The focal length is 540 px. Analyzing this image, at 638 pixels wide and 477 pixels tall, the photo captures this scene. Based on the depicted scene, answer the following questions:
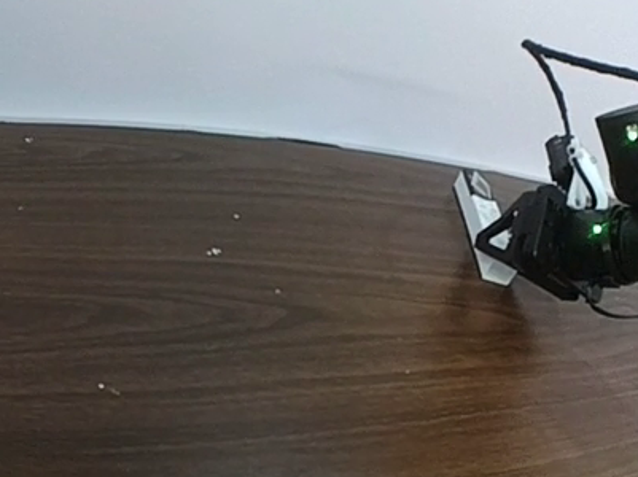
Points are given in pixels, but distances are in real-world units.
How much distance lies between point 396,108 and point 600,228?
0.30 m

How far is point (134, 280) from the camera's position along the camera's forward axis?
0.35 m

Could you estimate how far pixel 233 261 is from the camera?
1.274ft

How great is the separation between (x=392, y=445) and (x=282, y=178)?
0.885 feet

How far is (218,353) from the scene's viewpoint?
1.054 feet

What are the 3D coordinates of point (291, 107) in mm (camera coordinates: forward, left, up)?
(563, 29, 141)

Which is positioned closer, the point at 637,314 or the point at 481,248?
the point at 481,248

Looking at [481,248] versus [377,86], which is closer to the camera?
[481,248]

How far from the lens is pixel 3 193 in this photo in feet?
1.22

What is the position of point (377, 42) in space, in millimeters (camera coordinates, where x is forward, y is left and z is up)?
(537, -61, 207)

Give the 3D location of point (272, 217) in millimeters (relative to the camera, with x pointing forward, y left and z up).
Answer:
(441, 38, 18)

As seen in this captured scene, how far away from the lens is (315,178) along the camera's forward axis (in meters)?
0.51

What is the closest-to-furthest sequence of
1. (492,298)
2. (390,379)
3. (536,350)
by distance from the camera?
(390,379) → (536,350) → (492,298)

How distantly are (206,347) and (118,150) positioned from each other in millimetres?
225

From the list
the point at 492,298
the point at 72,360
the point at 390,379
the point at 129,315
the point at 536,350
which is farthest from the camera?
the point at 492,298

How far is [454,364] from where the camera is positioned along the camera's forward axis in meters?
0.38

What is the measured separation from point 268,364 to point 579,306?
0.34 metres

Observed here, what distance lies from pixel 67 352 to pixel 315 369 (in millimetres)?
155

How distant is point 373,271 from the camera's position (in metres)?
0.43

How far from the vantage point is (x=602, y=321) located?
480mm

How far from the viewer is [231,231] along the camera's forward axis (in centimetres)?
41.3

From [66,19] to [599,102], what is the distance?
658mm
